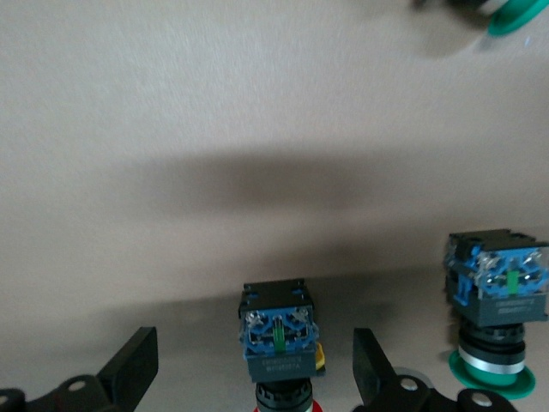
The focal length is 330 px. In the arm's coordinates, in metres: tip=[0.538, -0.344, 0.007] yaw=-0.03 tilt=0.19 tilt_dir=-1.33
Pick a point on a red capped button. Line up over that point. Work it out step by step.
Red capped button: pixel (279, 339)
Going straight down, the gripper lands at: (256, 335)
Offset right in the picture ~ 0.011 m
Offset up in the picture ~ 0.001 m
Picture right, in the arm's axes = (cos(yaw), sin(yaw)) = (cos(-0.03), sin(-0.03)) = (1.000, -0.030)
Picture up, in the arm's axes = (-sin(yaw), cos(yaw)) = (0.030, 1.000)
Move = offset right * picture right + offset up * picture up = 0.011 * (1.000, -0.030) + 0.001 * (0.030, 1.000) = (0.011, 0.001) m
Target = tip + move = (0.538, -0.344) + (0.011, 0.001) = (0.549, -0.343) m
Length of the move = sqrt(0.011**2 + 0.001**2) = 0.011 m
Lined up before the move (within 0.02 m)? 0.011 < 0.02, so yes
